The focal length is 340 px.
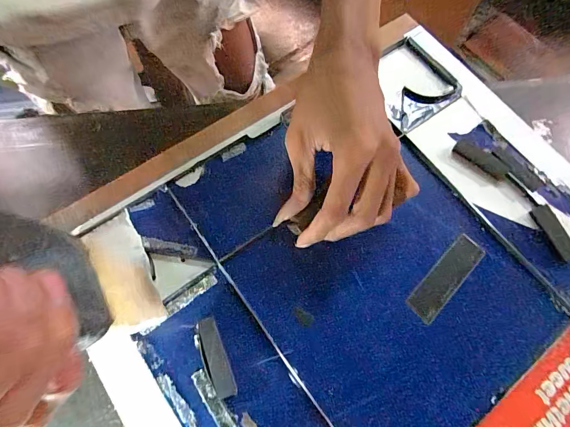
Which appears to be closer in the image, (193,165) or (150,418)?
(150,418)

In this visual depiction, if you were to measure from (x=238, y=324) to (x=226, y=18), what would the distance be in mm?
473

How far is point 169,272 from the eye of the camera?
0.844 feet

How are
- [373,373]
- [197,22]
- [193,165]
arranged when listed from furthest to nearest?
[197,22] > [193,165] > [373,373]

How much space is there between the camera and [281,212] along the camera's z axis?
0.27m

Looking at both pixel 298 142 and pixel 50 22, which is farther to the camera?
pixel 50 22

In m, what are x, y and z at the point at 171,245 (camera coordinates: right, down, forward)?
(-0.089, 0.025, 0.265)

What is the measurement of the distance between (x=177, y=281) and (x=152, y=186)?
82 mm

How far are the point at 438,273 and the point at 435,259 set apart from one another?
0.038ft

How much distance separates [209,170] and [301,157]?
86mm

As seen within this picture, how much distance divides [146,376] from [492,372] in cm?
24.5

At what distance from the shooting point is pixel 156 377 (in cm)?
23.2

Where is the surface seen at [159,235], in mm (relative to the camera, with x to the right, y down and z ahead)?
(-100, 17, 267)

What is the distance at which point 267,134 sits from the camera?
29.7cm

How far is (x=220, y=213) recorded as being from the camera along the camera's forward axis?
11.17 inches

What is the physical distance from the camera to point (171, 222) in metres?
0.27

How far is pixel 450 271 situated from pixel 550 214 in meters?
0.10

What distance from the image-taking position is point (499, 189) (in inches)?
11.52

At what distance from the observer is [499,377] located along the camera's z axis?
0.790 ft

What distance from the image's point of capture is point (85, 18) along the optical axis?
41.2 cm

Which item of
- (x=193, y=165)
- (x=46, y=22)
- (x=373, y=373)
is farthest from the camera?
(x=46, y=22)

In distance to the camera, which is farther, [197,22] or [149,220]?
[197,22]

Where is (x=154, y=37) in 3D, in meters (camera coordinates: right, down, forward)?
(-0.195, -0.263, 0.502)
